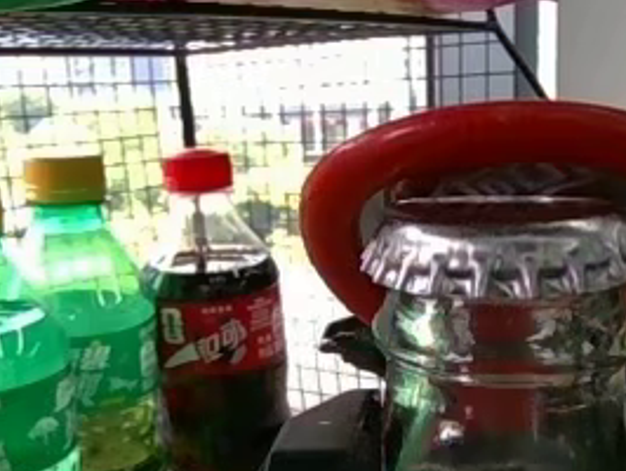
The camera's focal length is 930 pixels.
Check: the surface at x=241, y=300 nearer than 200 mm to camera? Answer yes or no. No
Check: the surface at x=530, y=370 nearer than 50 mm to camera? Answer yes or no. No
Check: the surface at x=573, y=453 nearer than 190 mm to camera? Answer yes or no. Yes
Check: the surface at x=471, y=121 nearer than 200 mm to camera? Answer yes or no. Yes
Check: the surface at x=551, y=309 nearer than 100 mm to camera? Answer yes or no. Yes
Check: the surface at x=462, y=380 nearer than 100 mm to camera? Answer yes or no. Yes
Camera-to-surface at x=168, y=175 range in mm? Just the number. 404
Can you measure the surface at x=241, y=300 to the surface at x=530, y=370 in mm? Just the number. 318
